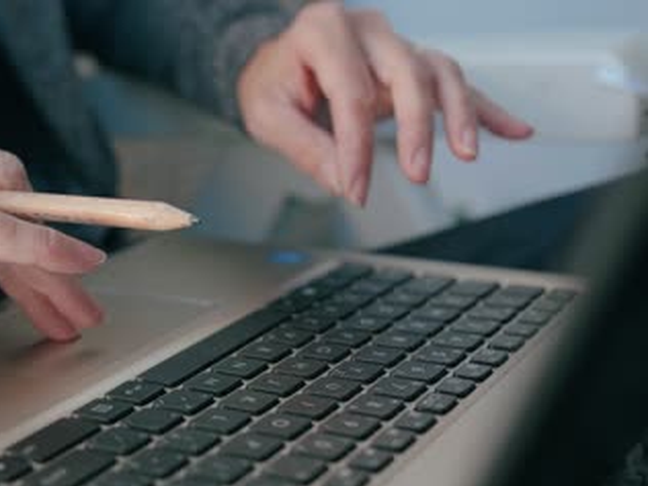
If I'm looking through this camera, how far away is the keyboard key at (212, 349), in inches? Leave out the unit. 31.8
